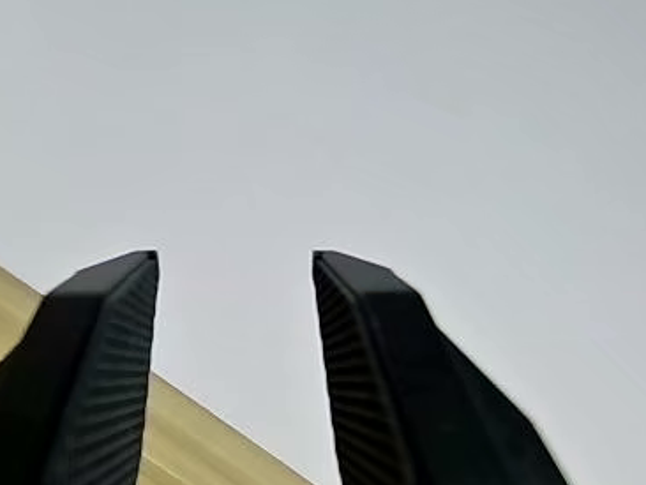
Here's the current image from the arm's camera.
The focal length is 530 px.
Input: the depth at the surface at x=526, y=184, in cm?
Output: 77.2 centimeters
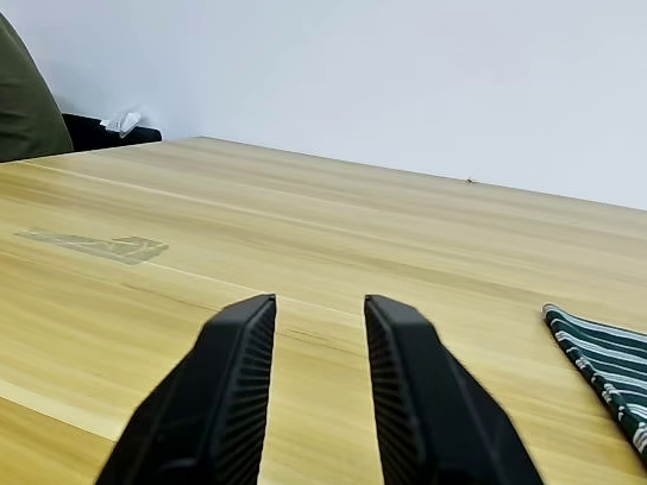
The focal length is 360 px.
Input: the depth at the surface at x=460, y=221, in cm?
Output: 53.5 centimeters
